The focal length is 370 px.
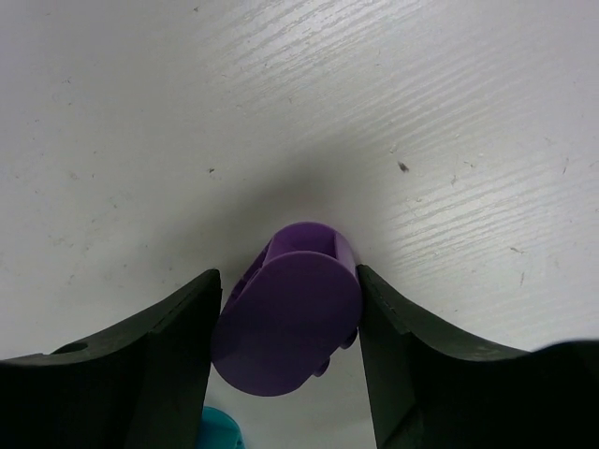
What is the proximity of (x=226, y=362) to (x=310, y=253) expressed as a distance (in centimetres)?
4.8

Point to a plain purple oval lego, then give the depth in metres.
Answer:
[290, 323], 0.120 metres

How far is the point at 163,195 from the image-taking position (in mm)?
149

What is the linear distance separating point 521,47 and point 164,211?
144mm

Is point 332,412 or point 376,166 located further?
point 332,412

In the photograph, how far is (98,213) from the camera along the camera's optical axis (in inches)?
6.03

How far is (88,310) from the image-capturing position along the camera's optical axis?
169 mm

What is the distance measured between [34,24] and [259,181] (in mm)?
98

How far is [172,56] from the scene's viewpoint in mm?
132

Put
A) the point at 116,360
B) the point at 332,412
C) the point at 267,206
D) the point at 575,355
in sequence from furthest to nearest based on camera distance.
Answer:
1. the point at 332,412
2. the point at 267,206
3. the point at 116,360
4. the point at 575,355

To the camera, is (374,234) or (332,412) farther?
(332,412)

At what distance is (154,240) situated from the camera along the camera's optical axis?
0.509 feet

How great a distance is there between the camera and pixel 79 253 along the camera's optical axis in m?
0.160

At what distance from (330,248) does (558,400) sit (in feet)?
0.359

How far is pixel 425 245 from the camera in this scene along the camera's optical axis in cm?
14.7

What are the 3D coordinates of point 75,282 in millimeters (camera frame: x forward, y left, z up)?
(164, 101, -25)

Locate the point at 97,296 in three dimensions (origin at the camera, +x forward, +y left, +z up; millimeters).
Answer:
(166, 92, -31)

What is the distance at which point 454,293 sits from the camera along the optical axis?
0.502ft
